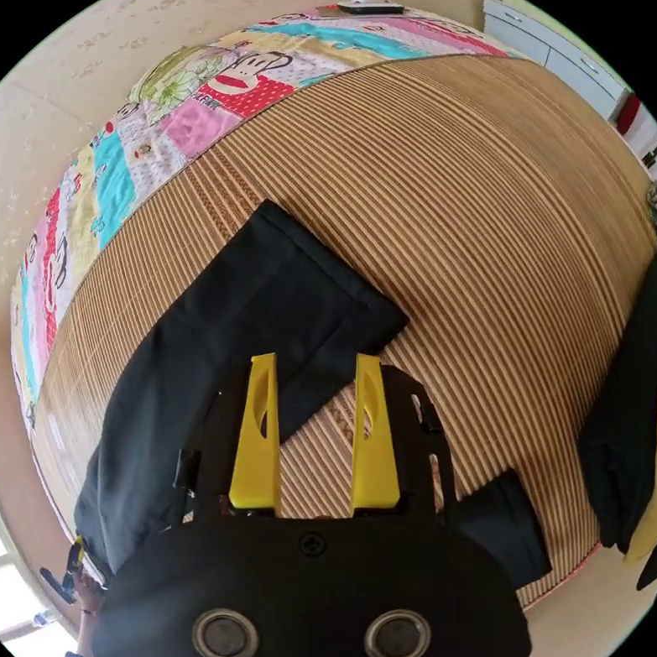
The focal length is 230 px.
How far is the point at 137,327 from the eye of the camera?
27.0 cm

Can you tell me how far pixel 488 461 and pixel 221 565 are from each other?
0.830ft

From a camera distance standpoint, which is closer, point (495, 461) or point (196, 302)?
point (495, 461)

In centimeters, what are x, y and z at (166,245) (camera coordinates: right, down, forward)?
(-22.7, -12.7, 28.0)

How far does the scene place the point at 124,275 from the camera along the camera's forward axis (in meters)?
0.291

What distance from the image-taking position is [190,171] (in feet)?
0.989

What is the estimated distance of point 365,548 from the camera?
0.122ft

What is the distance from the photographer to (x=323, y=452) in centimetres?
21.0

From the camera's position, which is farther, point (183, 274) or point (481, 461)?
point (183, 274)

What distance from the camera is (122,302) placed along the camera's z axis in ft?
0.929

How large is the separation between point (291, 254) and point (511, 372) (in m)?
0.256

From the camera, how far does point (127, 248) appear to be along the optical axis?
29.9 cm

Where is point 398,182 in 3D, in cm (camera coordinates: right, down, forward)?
(8.0, -16.8, 23.8)

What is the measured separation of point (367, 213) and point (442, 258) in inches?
3.59

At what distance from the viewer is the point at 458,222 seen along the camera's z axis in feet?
0.730

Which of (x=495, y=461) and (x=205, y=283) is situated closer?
(x=495, y=461)

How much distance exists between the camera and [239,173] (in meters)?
0.280

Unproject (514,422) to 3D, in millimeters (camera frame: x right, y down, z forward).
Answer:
(193, 87, 184)

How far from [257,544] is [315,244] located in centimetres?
24.3

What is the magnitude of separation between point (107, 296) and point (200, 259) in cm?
21.4

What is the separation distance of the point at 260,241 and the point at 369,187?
0.138 meters
